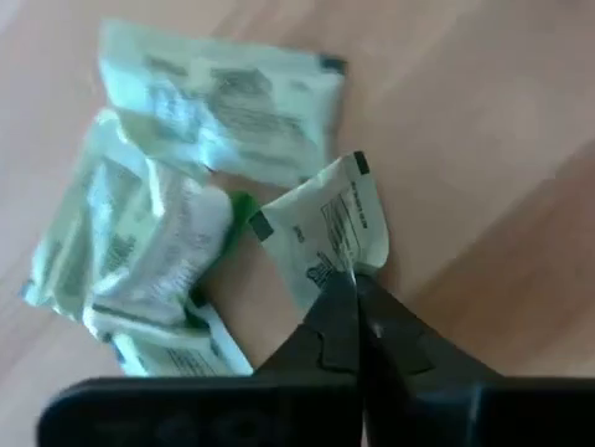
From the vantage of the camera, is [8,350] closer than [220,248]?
No

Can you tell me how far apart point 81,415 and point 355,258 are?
0.08m

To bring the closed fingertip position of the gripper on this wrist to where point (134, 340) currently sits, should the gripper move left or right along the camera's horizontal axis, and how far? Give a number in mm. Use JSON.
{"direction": "left", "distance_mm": 64}

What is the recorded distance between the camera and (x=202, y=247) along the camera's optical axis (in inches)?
4.30

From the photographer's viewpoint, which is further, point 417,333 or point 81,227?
point 81,227

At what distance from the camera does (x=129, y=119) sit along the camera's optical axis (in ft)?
0.37

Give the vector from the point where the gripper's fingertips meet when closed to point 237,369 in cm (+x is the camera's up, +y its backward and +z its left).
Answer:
(-2.3, -1.0, 3.4)

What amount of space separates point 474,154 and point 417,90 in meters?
0.02

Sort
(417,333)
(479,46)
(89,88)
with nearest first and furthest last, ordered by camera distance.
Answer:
(417,333)
(479,46)
(89,88)

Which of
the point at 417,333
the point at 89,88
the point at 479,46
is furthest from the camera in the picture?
the point at 89,88

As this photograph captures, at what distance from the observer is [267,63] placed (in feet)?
0.35

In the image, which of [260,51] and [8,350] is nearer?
[260,51]

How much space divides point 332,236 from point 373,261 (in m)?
0.01

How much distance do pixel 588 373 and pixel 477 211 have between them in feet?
0.17

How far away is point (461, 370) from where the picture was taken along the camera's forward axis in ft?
0.19

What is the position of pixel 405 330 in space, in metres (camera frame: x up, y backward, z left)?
(-0.020, -0.073, -0.020)

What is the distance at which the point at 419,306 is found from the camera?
10.8cm

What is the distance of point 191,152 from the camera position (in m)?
0.11

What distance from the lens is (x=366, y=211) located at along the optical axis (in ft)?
0.35

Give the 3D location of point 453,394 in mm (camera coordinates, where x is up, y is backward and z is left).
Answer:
(-20, -45, -18)

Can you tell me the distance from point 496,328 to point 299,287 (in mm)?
55

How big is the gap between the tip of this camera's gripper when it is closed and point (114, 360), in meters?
0.08

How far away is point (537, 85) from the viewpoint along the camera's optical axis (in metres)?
0.10

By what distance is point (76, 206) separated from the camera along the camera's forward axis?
12.2 centimetres

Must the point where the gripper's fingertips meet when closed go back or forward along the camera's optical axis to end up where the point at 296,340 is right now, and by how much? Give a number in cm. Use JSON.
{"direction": "back", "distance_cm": 3.9}

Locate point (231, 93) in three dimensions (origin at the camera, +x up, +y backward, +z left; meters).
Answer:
(0.034, -0.106, 0.017)

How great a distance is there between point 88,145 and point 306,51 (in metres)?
0.07
